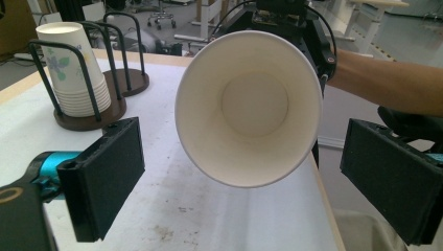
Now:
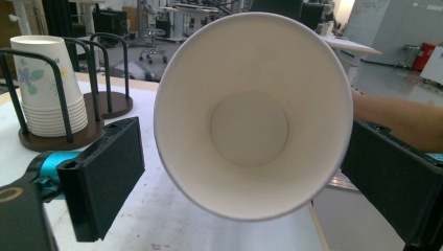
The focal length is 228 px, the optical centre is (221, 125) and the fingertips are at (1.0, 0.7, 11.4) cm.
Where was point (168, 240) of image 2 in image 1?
[192, 203]
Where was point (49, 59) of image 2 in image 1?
[73, 47]
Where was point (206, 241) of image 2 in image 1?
[224, 204]
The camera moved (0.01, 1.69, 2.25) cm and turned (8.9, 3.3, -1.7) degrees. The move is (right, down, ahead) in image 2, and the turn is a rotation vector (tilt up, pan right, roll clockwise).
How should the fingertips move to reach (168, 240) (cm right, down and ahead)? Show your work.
Match in image 1: (192, 203)
Lens distortion: small
Corrected for the turn = (192, 203) rotated by (-8.9, -3.3, 1.7) degrees = (173, 245)
Disparity in x = 173 - 168 = 5 px, too small to triangulate
Depth ≈ 21.4 cm
Right of the camera = (x - centre x) * depth / focal length = (168 - 221) * 21.4 / 228 = -5.0 cm
Down from the camera = (y - centre y) * depth / focal length = (240 - 125) * 21.4 / 228 = 10.8 cm
Offset = (right, down, depth) - fingertips = (-5.0, 10.8, 21.4) - (1.0, 0.7, 11.4) = (-6.0, 10.1, 10.0) cm
Would closing now pinch that exact spot? no
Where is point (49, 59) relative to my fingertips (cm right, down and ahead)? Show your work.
Match in image 1: (73, 47)
Lens distortion: small
Corrected for the turn = (73, 47) rotated by (-8.9, -3.3, 1.7) degrees = (62, 78)
Disparity in y = 78 - 59 = 19 px
Pixels from centre = 78 - 125 = -47 px
Depth = (focal length * move down - pixels from centre * move ahead) / disparity = (228 * 1.69 - (-47) * 2.25) / 19 = (385.32 - (-105.75)) / 19 = 491.07 / 19 = 25.8 cm
Right of the camera ≈ -19.8 cm
Down from the camera ≈ -7.6 cm
Offset = (right, down, depth) - fingertips = (-19.8, -7.6, 25.8) - (1.0, 0.7, 11.4) = (-20.8, -8.3, 14.4) cm
Would closing now pinch that exact spot? no
